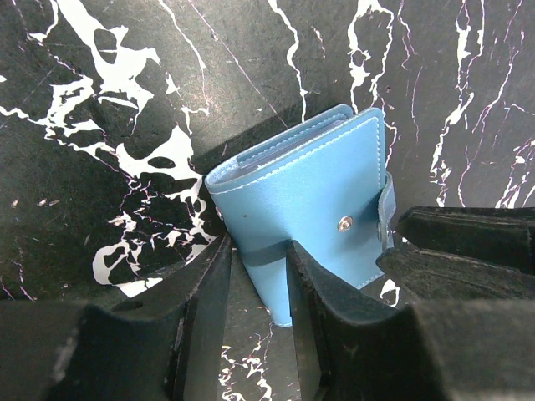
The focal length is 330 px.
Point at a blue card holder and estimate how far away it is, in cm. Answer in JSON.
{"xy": [313, 185], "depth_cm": 13.5}
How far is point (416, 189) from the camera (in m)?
0.205
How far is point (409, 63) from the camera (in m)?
0.155
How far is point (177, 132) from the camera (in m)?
0.122
